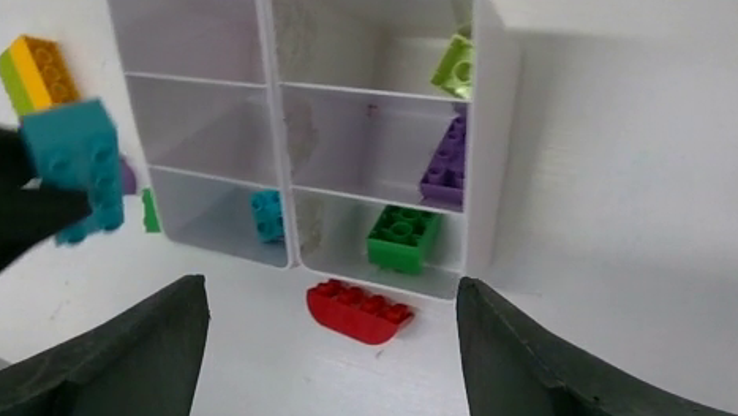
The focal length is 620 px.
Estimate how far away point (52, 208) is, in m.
0.227
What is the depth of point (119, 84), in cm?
48.1
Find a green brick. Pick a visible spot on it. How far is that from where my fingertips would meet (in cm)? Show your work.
Where the fingertips would meet: at (329, 292), depth: about 14.9 cm
Green brick: at (400, 239), depth: about 35.7 cm
Forward = object depth - fingertip depth = 35.7 - 14.9 = 20.8 cm
Right of the fingertips: about 3.3 cm
Down from the fingertips: about -0.3 cm
Total distance = sqrt(forward^2 + right^2 + down^2) = sqrt(20.8^2 + 3.3^2 + (-0.3)^2) = 21.1 cm
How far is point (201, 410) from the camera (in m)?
0.469
